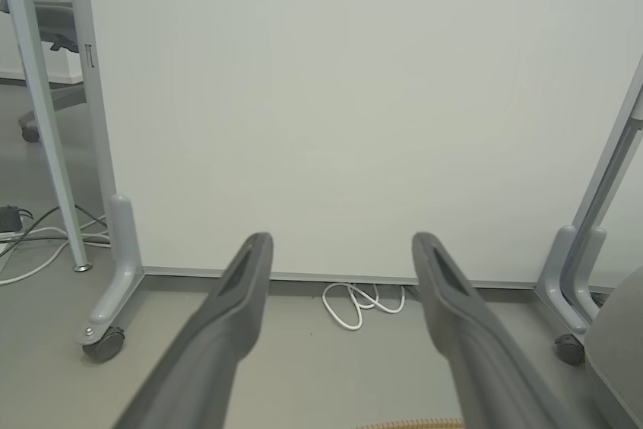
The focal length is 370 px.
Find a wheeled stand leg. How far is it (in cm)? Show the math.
Position in the image: (99, 336)
Edge pixels: (96, 360), (132, 212)
Apparent size = √((132 − 96)² + (360 − 212)²) = 152 px
Physical size ≈ 28.2 cm
Distance = focal length × physical size ÷ apparent size = 370 × 28.2 ÷ 152 = 68.6 cm
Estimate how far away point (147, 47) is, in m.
0.607
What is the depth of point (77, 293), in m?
0.810
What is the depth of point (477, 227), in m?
0.824
